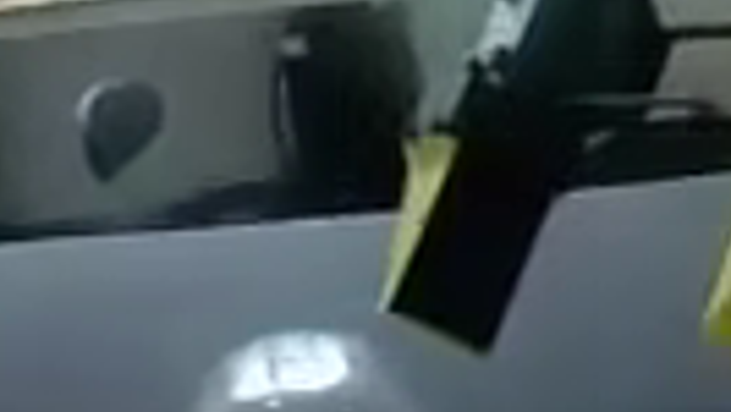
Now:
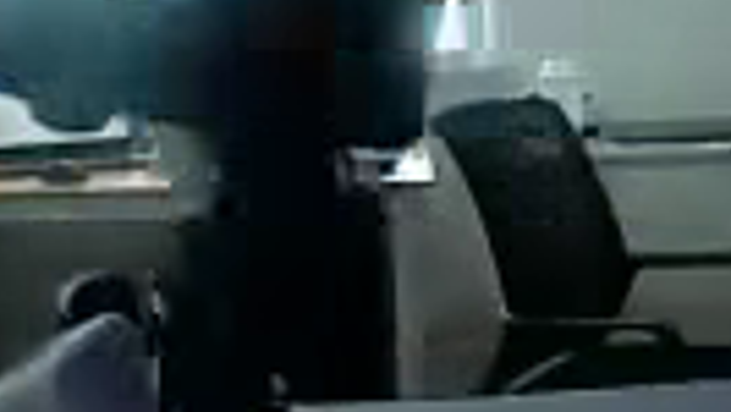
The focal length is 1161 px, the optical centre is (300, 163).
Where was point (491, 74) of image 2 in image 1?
out of view
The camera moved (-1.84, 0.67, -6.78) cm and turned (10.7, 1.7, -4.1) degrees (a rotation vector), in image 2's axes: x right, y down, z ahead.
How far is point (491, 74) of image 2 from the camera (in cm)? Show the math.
Match in image 1: out of view, so can't triangulate
Depth by eye ≈ 283.8 cm
